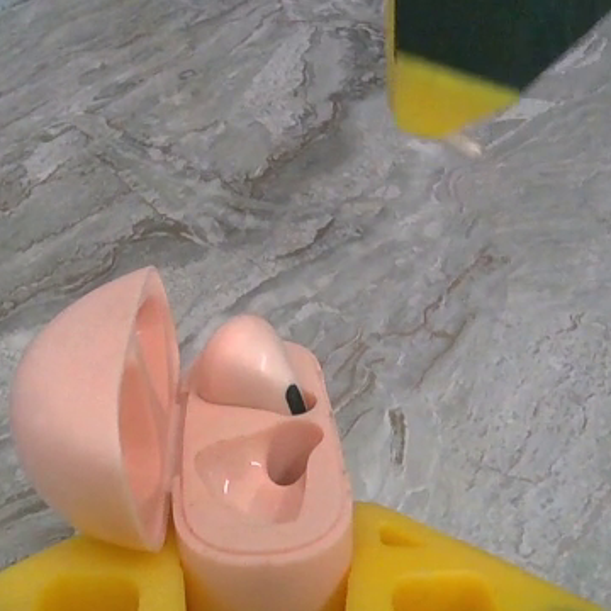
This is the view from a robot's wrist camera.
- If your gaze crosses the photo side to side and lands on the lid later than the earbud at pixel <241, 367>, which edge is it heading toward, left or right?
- left
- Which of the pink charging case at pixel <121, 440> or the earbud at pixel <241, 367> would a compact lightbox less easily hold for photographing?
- the pink charging case
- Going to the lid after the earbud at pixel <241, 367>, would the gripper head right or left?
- left
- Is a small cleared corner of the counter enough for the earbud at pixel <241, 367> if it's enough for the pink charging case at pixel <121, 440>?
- yes
